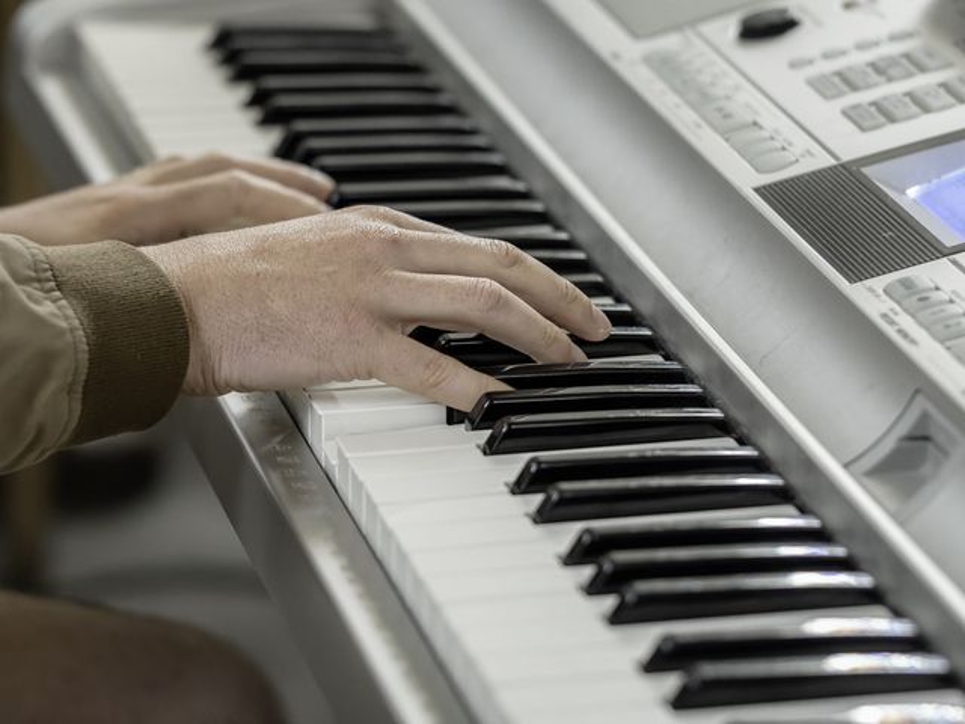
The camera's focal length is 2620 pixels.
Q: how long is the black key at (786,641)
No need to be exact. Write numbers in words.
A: ninety millimetres
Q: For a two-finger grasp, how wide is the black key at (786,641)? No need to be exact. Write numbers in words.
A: nine millimetres
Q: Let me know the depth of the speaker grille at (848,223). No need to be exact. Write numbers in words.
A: one thousand twenty-four millimetres
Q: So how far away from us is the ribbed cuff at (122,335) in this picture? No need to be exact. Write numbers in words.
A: nine hundred eighty-four millimetres
